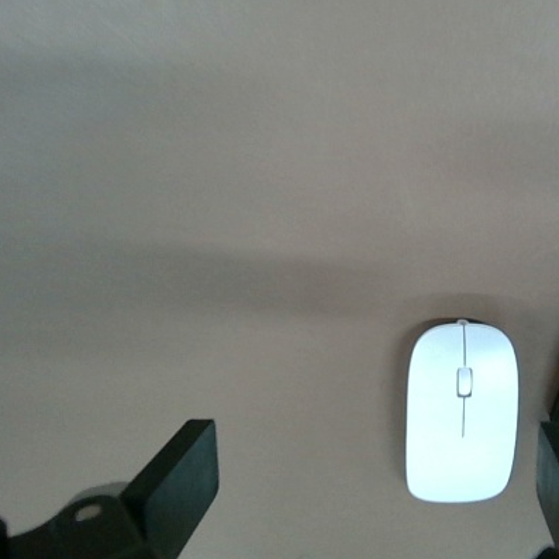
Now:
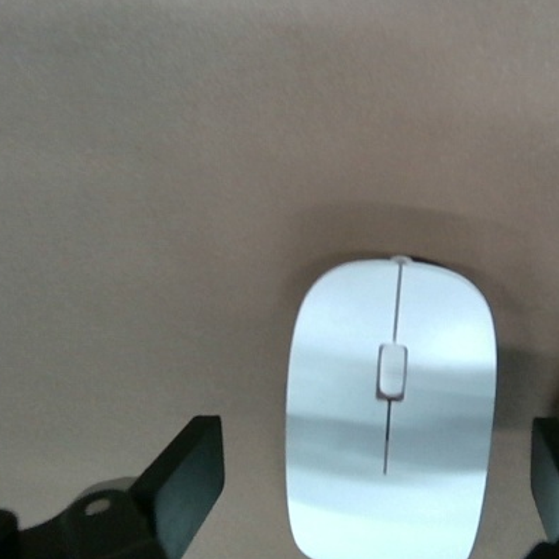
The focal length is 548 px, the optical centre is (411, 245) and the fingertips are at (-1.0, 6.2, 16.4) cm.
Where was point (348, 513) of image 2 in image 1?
[443, 461]
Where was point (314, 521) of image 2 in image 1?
[422, 468]
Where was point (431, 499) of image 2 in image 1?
[487, 450]
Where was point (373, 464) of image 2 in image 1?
[456, 432]
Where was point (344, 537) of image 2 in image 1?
[442, 475]
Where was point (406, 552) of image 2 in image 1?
[474, 482]
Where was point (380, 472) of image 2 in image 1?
[460, 436]
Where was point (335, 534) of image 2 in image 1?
[434, 476]
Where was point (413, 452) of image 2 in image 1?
[476, 424]
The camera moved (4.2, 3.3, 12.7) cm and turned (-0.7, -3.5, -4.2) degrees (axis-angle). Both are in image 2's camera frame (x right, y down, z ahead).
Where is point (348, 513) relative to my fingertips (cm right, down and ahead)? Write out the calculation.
Same point in image 1: (443, 461)
Lens distortion: small
Corrected for the turn = (443, 461) rotated by (0.7, 3.5, 4.2) degrees = (461, 457)
Disparity in x = 461 - 348 = 113 px
Pixels from centre = 461 - 411 = 50 px
Depth = (focal length · move right - pixels from centre · move ahead) / disparity = (548 · 4.2 - 50 · 12.7) / 113 = (2301.6 - 635) / 113 = 1666.6 / 113 = 14.7 cm
Right of the camera = (x - centre x) · depth / focal length = (348 - 411) · 14.7 / 548 = -1.7 cm
Down from the camera = (y - centre y) · depth / focal length = (513 - 245) · 14.7 / 548 = 7.2 cm
From the fingertips = (right, down, depth) - fingertips = (-1.7, 7.2, 14.7) - (-1.0, 6.2, 16.4) = (-0.7, 1.0, -1.7) cm
If I closed now, would that point be between the fingertips? yes
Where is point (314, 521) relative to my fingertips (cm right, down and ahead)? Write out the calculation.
Same point in image 1: (422, 468)
Lens distortion: small
Corrected for the turn = (422, 468) rotated by (0.7, 3.5, 4.2) degrees = (439, 462)
Disparity in x = 439 - 314 = 125 px
Pixels from centre = 439 - 411 = 28 px
Depth = (focal length · move right - pixels from centre · move ahead) / disparity = (548 · 4.2 - 28 · 12.7) / 125 = (2301.6 - 355.6) / 125 = 1946 / 125 = 15.6 cm
Right of the camera = (x - centre x) · depth / focal length = (314 - 411) · 15.6 / 548 = -2.8 cm
Down from the camera = (y - centre y) · depth / focal length = (521 - 245) · 15.6 / 548 = 7.9 cm
From the fingertips = (right, down, depth) - fingertips = (-2.8, 7.9, 15.6) - (-1.0, 6.2, 16.4) = (-1.8, 1.7, -0.8) cm
If I closed now, would that point be between the fingertips? maybe
